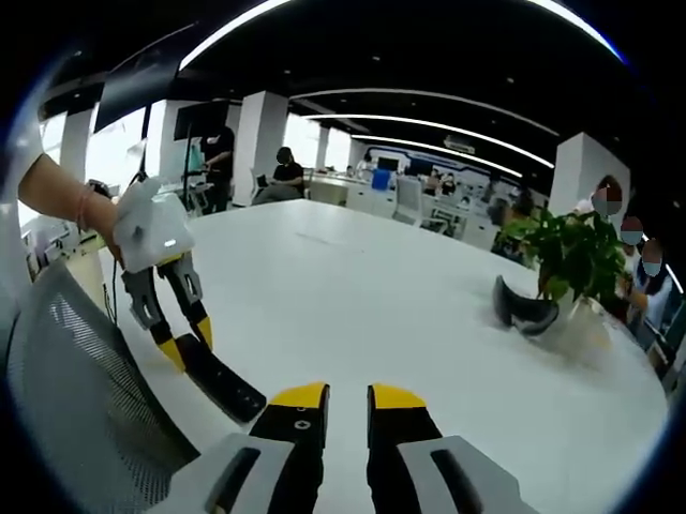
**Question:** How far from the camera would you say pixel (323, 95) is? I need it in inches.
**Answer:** about 129.2 in

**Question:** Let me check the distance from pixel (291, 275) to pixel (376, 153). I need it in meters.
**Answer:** about 5.072 m

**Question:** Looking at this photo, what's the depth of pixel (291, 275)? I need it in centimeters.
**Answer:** about 45.8 cm

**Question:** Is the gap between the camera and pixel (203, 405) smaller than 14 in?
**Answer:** yes

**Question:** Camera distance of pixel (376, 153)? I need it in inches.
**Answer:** about 181.3 in

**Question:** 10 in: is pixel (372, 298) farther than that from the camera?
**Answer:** yes

